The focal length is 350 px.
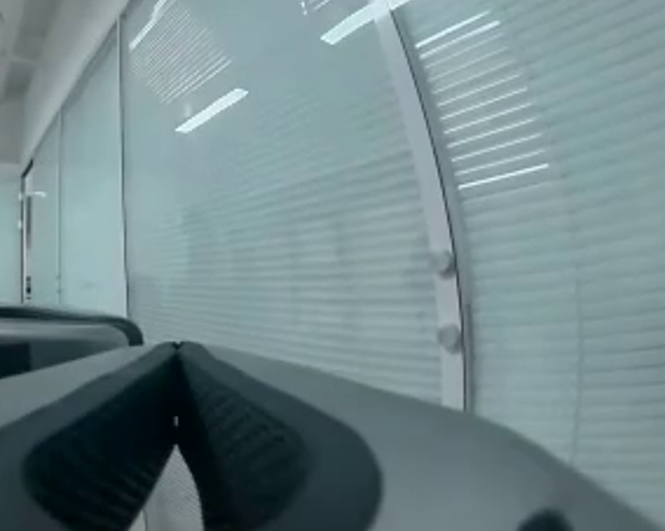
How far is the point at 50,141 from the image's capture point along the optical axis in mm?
1903

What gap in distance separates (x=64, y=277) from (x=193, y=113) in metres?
1.505

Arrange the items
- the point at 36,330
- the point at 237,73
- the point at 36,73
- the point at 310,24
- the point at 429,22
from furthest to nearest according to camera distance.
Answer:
the point at 36,73 > the point at 237,73 > the point at 310,24 > the point at 429,22 > the point at 36,330

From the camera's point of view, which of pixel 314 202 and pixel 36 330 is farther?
pixel 314 202

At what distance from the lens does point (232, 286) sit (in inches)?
33.14

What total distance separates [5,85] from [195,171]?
12.437 ft

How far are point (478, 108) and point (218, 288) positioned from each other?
673mm

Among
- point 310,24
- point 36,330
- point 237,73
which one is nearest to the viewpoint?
point 36,330

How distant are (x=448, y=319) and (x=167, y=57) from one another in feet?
3.535

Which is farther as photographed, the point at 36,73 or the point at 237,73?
the point at 36,73

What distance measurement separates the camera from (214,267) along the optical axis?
87.7cm

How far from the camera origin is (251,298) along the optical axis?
0.807 m

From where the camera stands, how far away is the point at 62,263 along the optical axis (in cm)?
172.1

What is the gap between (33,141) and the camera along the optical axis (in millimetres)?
2216

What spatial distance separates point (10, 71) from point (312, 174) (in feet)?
13.044

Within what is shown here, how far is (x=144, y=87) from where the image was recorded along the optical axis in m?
1.028

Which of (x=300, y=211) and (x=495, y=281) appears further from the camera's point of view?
(x=300, y=211)

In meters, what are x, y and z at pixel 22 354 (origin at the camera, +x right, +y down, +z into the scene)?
(-0.101, 0.039, 0.093)

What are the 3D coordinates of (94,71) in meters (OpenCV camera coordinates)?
(-1.155, -0.982, 1.326)

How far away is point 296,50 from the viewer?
26.16 inches

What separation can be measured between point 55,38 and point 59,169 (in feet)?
4.324

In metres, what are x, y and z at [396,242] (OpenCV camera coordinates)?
(0.104, -0.036, 0.613)

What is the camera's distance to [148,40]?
3.270 feet
